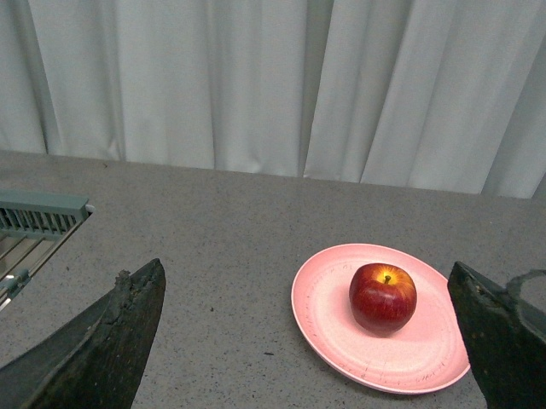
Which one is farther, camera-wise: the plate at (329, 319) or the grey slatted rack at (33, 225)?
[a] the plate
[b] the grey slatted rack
[b]
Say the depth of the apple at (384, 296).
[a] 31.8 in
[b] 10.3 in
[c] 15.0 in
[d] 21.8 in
[c]
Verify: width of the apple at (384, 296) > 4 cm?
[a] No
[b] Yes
[b]
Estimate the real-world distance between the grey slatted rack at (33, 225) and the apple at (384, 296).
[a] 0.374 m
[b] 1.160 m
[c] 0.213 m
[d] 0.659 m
[d]
